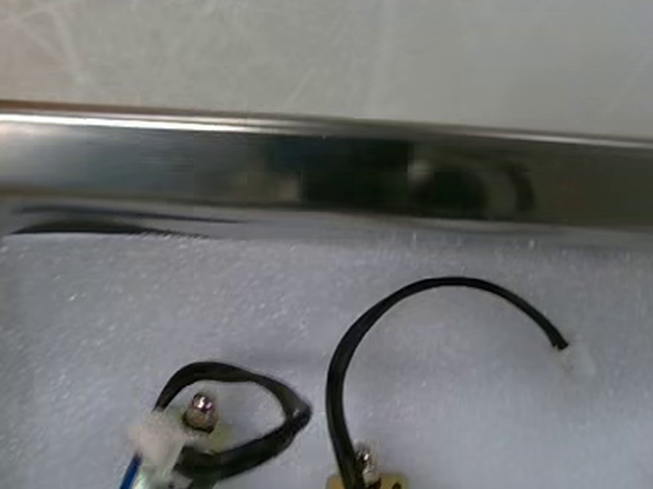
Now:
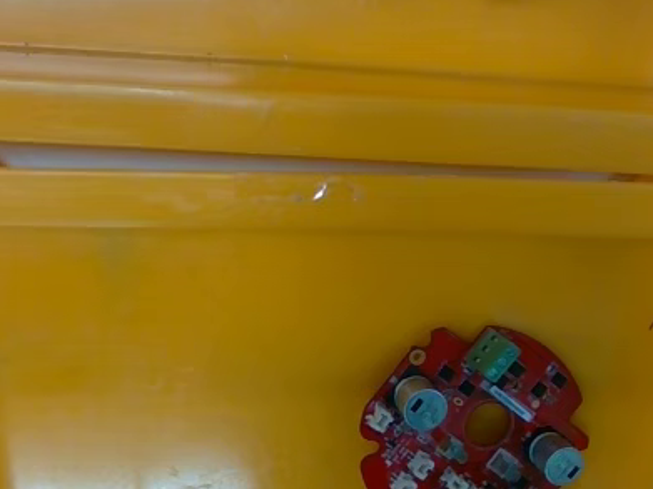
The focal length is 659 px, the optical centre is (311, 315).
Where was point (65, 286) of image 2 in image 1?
out of view
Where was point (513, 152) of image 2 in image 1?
out of view
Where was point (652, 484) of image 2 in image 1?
out of view
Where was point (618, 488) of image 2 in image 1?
out of view
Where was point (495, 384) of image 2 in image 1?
out of view
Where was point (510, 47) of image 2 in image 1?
out of view
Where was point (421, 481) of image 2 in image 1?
out of view
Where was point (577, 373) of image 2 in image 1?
out of view
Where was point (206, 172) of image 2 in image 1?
out of view
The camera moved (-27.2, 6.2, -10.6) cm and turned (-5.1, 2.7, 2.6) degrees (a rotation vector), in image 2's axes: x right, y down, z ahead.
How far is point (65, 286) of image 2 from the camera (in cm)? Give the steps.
Match in image 1: out of view, so can't triangulate
Depth ≈ 23.5 cm
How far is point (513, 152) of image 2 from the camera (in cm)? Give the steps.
Match in image 1: out of view, so can't triangulate
Depth ≈ 16.1 cm
